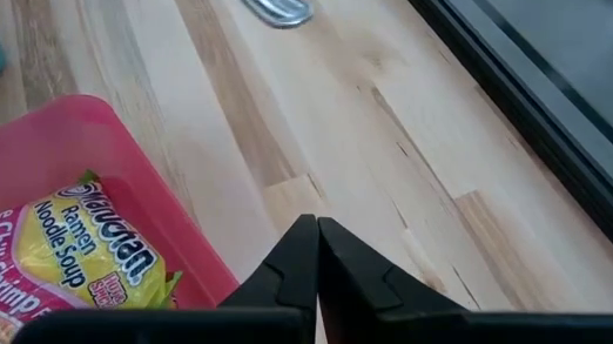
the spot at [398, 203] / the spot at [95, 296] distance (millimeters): 200
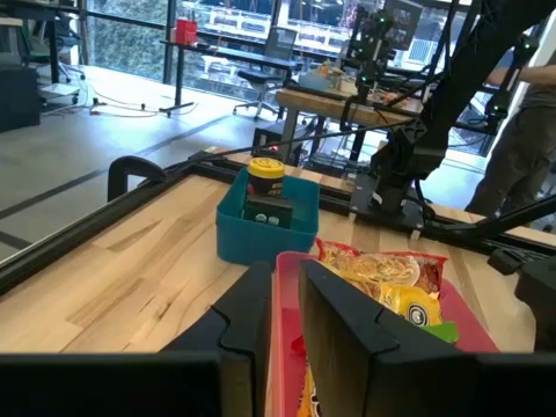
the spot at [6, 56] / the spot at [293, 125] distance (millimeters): 2835
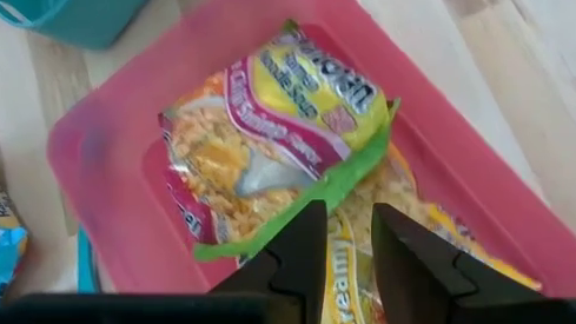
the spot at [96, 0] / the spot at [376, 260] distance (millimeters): 265
